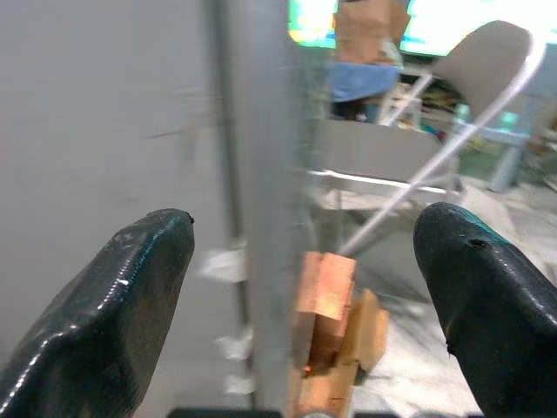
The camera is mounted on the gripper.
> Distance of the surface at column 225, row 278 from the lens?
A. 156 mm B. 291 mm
B
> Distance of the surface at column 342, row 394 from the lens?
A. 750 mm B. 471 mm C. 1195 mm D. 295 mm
A
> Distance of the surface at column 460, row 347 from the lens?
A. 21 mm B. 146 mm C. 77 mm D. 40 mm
C
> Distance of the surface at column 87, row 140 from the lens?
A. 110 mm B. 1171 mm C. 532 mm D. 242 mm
D
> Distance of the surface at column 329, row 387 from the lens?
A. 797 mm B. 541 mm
A
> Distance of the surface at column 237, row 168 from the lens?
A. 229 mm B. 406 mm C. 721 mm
A
